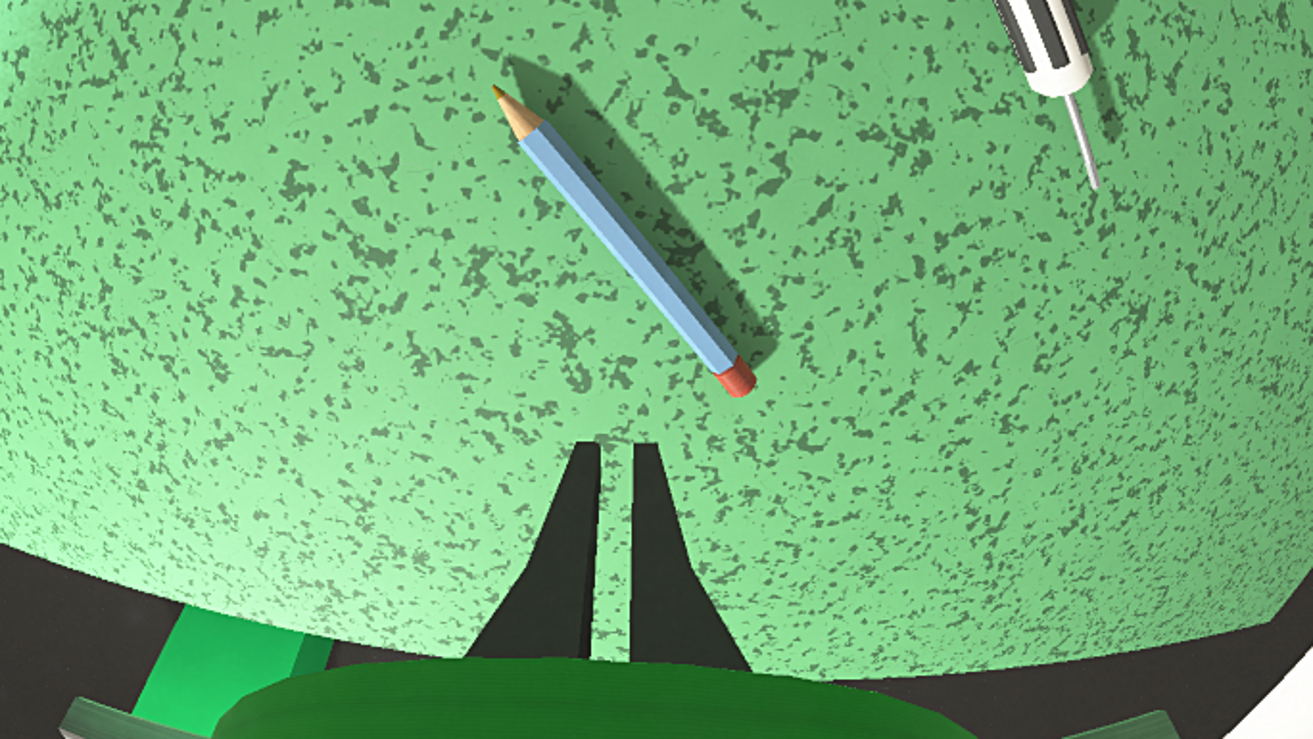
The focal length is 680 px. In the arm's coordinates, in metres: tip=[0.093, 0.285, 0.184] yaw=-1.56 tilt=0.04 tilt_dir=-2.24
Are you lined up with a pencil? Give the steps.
Pencil: at (626, 244)
Where the gripper would land: (618, 258)
Gap right in the picture ≈ 0.002 m
Gap up in the picture ≈ 0.005 m
Picture right, in the arm's axes = (cos(yaw), sin(yaw)) = (cos(-1.56), sin(-1.56)) = (0.011, -1.000)
Picture up, in the arm's axes = (-sin(yaw), cos(yaw)) = (1.000, 0.011)
Move = gap right · picture right + gap up · picture up = 0.002 · (0.011, -1.000) + 0.005 · (1.000, 0.011) = (0.005, -0.002) m
New position = tip + move = (0.093, 0.285) + (0.005, -0.002) = (0.098, 0.283) m
Distance to move = √(0.005² + (-0.002)²) = 0.005 m
Lined up (within 0.02 m)? 0.005 < 0.02, so yes
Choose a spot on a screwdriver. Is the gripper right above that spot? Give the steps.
Screwdriver: at (1035, 14)
Where the gripper would land: (618, 258)
Gap right in the picture ≈ 0.114 m
Gap up in the picture ≈ 0.082 m
Picture right, in the arm's axes = (cos(yaw), sin(yaw)) = (cos(-1.56), sin(-1.56)) = (0.011, -1.000)
Picture up, in the arm's axes = (-sin(yaw), cos(yaw)) = (1.000, 0.011)
Move = gap right · picture right + gap up · picture up = 0.114 · (0.011, -1.000) + 0.082 · (1.000, 0.011) = (0.083, -0.113) m
New position = tip + move = (0.093, 0.285) + (0.083, -0.113) = (0.176, 0.172) m
Distance to move = √(0.083² + (-0.113)²) = 0.140 m
Lined up (within 0.02 m)? 0.140 ≥ 0.02, so no
